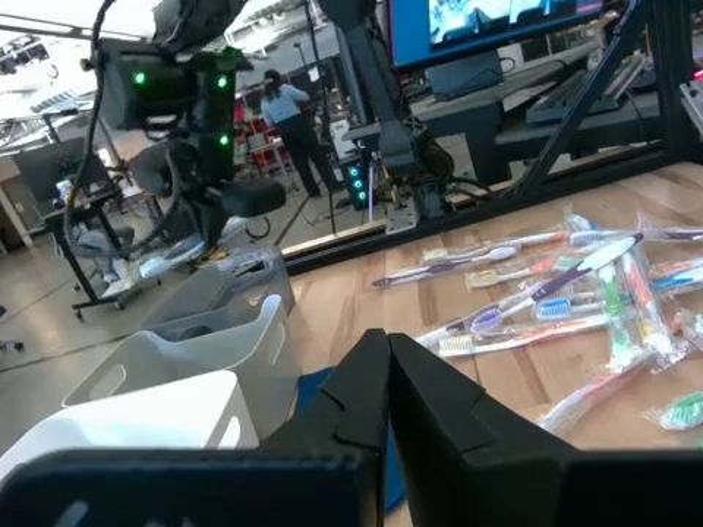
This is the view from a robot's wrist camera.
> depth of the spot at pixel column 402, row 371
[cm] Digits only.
8.7
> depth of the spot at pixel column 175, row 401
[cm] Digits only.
38.5
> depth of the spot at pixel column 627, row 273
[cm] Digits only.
38.0
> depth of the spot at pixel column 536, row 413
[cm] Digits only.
29.8
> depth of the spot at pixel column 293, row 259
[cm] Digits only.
69.9
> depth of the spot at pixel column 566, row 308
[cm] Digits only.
38.0
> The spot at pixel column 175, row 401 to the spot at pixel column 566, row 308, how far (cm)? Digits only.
32.6
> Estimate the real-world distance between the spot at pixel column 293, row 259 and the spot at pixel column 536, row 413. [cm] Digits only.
46.0
